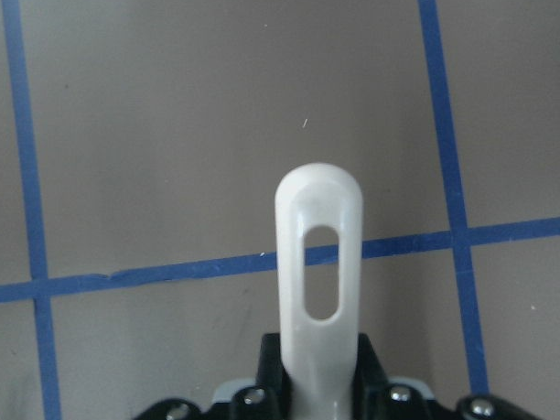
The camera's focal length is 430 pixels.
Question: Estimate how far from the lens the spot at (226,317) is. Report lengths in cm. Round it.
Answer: Around 24 cm

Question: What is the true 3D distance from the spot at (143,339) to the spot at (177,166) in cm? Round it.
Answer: Around 10 cm

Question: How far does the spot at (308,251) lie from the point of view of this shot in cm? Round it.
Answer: Around 24 cm

